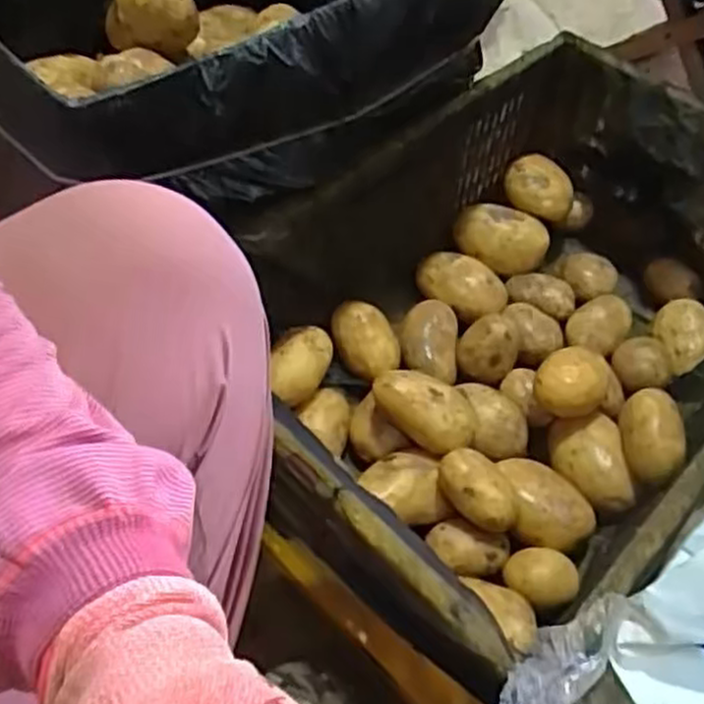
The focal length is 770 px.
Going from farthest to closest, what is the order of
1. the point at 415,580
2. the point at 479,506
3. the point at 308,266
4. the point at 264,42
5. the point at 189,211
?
the point at 308,266, the point at 479,506, the point at 264,42, the point at 415,580, the point at 189,211

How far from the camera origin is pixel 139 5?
0.79 meters

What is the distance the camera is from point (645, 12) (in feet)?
4.64

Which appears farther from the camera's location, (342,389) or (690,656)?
(342,389)

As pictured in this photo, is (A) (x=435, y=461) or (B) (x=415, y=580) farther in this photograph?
(A) (x=435, y=461)

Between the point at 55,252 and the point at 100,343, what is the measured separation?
0.05 meters

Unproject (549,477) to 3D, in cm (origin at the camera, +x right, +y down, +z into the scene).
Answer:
(18.4, 11.6, 71.6)

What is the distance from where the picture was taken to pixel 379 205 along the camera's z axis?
76.9 cm

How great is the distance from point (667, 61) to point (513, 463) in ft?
2.62

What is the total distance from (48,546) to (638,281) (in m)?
0.83

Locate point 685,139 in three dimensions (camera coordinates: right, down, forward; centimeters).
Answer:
(36.9, -23.6, 82.4)

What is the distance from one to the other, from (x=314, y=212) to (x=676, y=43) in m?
0.78

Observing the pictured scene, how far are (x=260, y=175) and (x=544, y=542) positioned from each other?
1.328 feet

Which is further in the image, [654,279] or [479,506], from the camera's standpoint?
[654,279]

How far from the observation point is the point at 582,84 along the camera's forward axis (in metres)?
0.87

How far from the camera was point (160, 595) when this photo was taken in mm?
247

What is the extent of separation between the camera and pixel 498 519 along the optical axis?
25.80 inches

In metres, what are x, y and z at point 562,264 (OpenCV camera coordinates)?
(0.256, -0.106, 0.916)

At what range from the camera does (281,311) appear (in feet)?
2.41

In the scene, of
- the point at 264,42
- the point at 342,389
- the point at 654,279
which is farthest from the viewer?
the point at 654,279

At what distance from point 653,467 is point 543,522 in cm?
10.9

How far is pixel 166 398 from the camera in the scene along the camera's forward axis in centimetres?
39.5

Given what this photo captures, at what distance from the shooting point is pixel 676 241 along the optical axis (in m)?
0.88
